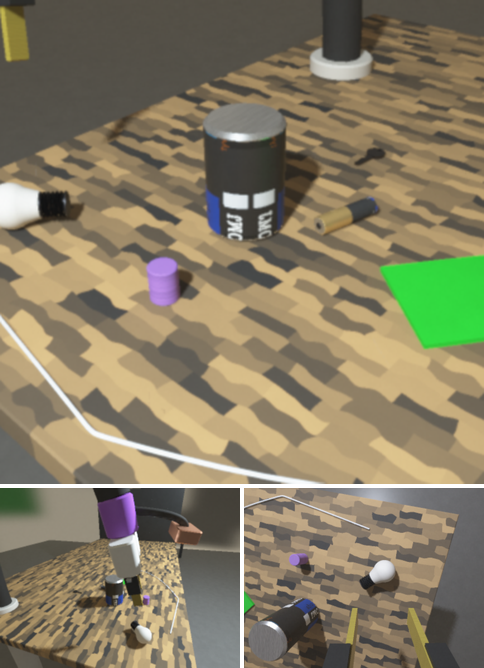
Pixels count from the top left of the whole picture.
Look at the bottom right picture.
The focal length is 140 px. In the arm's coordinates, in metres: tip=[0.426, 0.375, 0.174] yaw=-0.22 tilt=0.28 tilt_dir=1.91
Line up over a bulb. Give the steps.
Bulb: at (378, 574)
Where the gripper would land: (387, 579)
Offset right in the image: about -0.015 m
Offset up in the image: about 0.020 m
Image right, in the arm's axes = (cos(yaw), sin(yaw)) = (cos(-0.22), sin(-0.22)) = (0.976, -0.218)
Image up, in the arm's axes = (-sin(yaw), cos(yaw)) = (0.218, 0.976)
Move = offset right * image right + offset up * image up = -0.015 * (0.976, -0.218) + 0.020 * (0.218, 0.976) = (-0.010, 0.023) m
Goal = tip + move = (0.426, 0.375) + (-0.010, 0.023) = (0.416, 0.398) m
Distance to move = sqrt((-0.010)^2 + 0.023^2) = 0.025 m
Already lined up (within 0.02 m)? 0.025 >= 0.02, so no
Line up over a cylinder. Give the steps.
Cylinder: at (298, 559)
Where the gripper would land: (387, 579)
Offset right in the image: about -0.185 m
Offset up in the image: about 0.046 m
Image right, in the arm's axes = (cos(yaw), sin(yaw)) = (cos(-0.22), sin(-0.22)) = (0.976, -0.218)
Image up, in the arm's axes = (-sin(yaw), cos(yaw)) = (0.218, 0.976)
Move = offset right * image right + offset up * image up = -0.185 * (0.976, -0.218) + 0.046 * (0.218, 0.976) = (-0.171, 0.085) m
Goal = tip + move = (0.426, 0.375) + (-0.171, 0.085) = (0.255, 0.460) m
Distance to move = sqrt((-0.171)^2 + 0.085^2) = 0.191 m
Already lined up (within 0.02 m)? 0.191 >= 0.02, so no
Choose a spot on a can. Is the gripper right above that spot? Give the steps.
Can: at (282, 629)
Where the gripper would land: (387, 579)
Offset right in the image: about -0.171 m
Offset up in the image: about -0.066 m
Image right, in the arm's axes = (cos(yaw), sin(yaw)) = (cos(-0.22), sin(-0.22)) = (0.976, -0.218)
Image up, in the arm's axes = (-sin(yaw), cos(yaw)) = (0.218, 0.976)
Move = offset right * image right + offset up * image up = -0.171 * (0.976, -0.218) + (-0.066) * (0.218, 0.976) = (-0.181, -0.027) m
Goal = tip + move = (0.426, 0.375) + (-0.181, -0.027) = (0.245, 0.348) m
Distance to move = sqrt((-0.181)^2 + (-0.027)^2) = 0.183 m
Lined up (within 0.02 m)? 0.183 >= 0.02, so no
